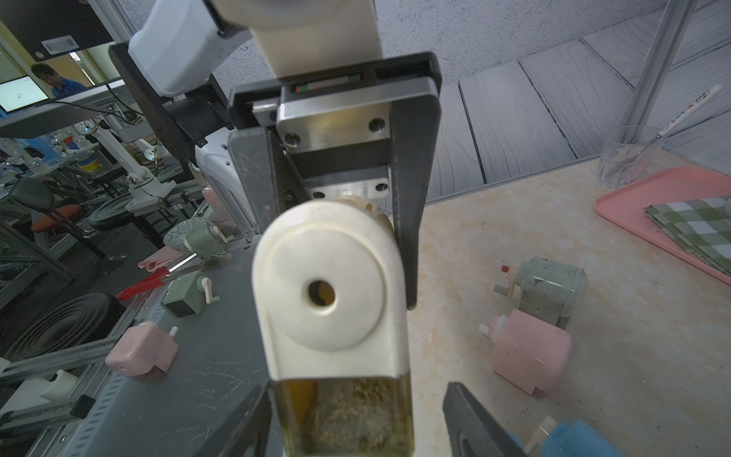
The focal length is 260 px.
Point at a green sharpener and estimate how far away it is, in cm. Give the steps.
Pixel: (189, 296)
Edge pixels: (178, 277), (197, 313)
Size in pixels = √((197 - 178)² + (313 - 277)²) = 41 px
Physical size ≈ 8.5 cm
Distance from the camera = focal length × physical size / size in pixels = 260 × 8.5 / 41 = 53.9 cm
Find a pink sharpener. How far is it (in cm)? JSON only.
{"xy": [143, 353], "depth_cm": 42.4}
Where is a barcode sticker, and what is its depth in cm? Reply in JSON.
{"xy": [59, 45], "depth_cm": 47.9}
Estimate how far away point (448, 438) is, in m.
0.298
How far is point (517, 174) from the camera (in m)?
0.666
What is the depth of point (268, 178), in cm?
10.9
